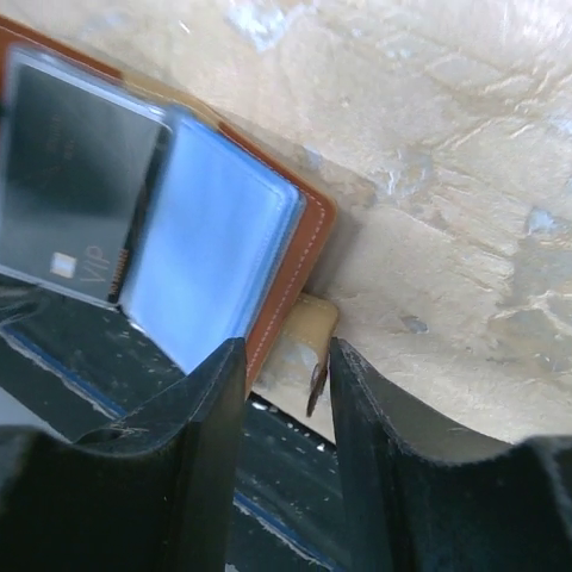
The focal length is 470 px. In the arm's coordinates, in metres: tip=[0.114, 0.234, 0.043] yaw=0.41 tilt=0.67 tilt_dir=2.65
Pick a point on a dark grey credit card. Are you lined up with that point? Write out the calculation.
Dark grey credit card: at (78, 149)
Where the gripper would land if lowered straight down: (325, 311)
Error right in the picture ≈ -0.087 m
Error up in the picture ≈ 0.058 m
Picture right, in the arm's axes = (cos(yaw), sin(yaw)) = (cos(0.41), sin(0.41)) = (0.917, 0.399)
Picture up, in the arm's axes = (-sin(yaw), cos(yaw)) = (-0.399, 0.917)
Move = error right × picture right + error up × picture up = -0.087 × (0.917, 0.399) + 0.058 × (-0.399, 0.917) = (-0.103, 0.018) m
Target = tip + move = (0.114, 0.234) + (-0.103, 0.018) = (0.011, 0.252) m
Length of the move = √((-0.103)² + 0.018²) = 0.105 m
Lined up (within 0.02 m)? 0.105 ≥ 0.02, so no
